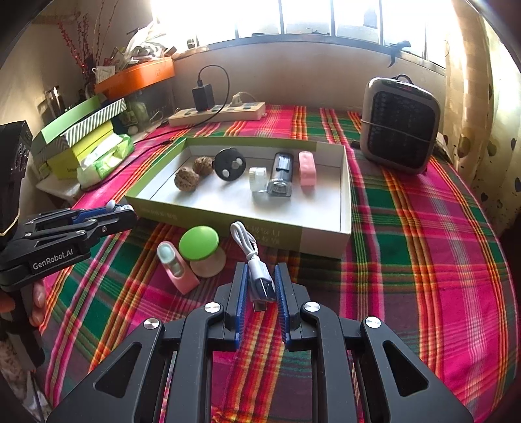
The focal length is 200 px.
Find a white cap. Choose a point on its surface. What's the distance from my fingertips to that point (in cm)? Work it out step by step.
Where the fingertips would meet: pixel (260, 273), depth ≈ 12.9 cm
White cap: pixel (257, 173), depth ≈ 21.0 cm
Forward = object depth - fingertip depth = 21.0 - 12.9 = 8.1 cm
Right of the fingertips ≈ -0.3 cm
Down from the fingertips ≈ -8.4 cm
Total distance = √(forward² + right² + down²) = √(8.1² + (-0.3)² + (-8.4)²) = 11.7 cm
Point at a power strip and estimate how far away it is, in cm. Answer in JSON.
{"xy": [250, 110], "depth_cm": 39.5}
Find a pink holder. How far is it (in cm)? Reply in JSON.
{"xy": [306, 162], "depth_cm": 22.2}
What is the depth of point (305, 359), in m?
0.109
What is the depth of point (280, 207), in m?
0.210
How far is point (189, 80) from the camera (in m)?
0.515
